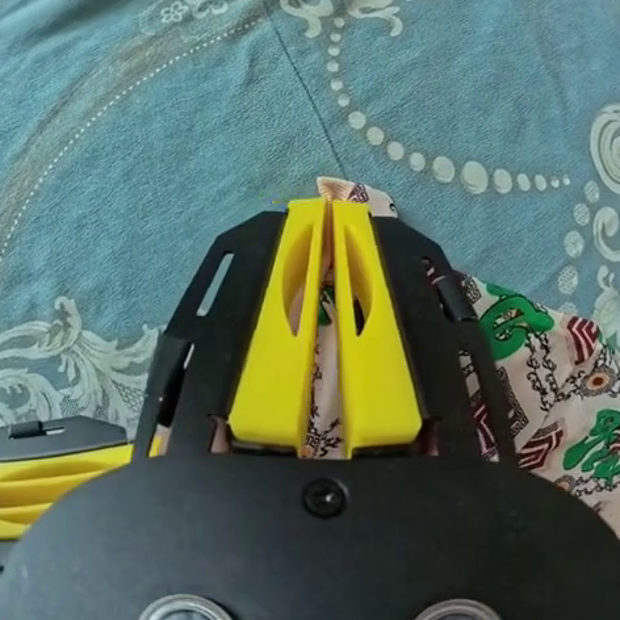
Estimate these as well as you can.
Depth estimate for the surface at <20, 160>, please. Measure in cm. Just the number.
15.7
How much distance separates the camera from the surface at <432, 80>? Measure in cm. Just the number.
16.8
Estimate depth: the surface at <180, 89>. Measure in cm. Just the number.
16.1
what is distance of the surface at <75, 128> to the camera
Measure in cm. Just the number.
15.8
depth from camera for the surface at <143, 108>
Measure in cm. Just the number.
16.0
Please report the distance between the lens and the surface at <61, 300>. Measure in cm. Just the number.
16.5
